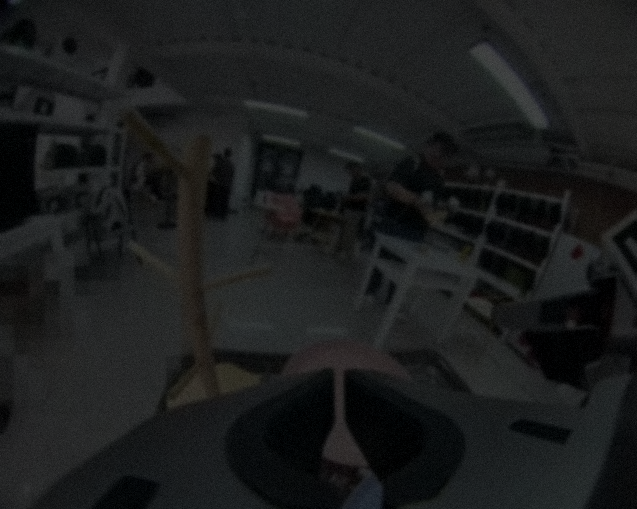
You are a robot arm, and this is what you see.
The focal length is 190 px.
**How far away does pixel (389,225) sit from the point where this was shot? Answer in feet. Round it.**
5 feet, roughly.

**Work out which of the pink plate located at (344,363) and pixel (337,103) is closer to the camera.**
The pink plate located at (344,363) is nearer the lens.

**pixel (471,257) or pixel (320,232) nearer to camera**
Pixel (471,257) is nearer the lens.

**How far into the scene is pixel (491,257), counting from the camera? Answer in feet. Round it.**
I'd estimate 7 feet.

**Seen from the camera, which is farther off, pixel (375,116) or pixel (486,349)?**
My answer is pixel (375,116).

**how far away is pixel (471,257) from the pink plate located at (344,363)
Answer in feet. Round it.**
Around 10 feet.

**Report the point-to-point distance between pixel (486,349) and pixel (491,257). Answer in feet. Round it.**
Around 4 feet, point to point.

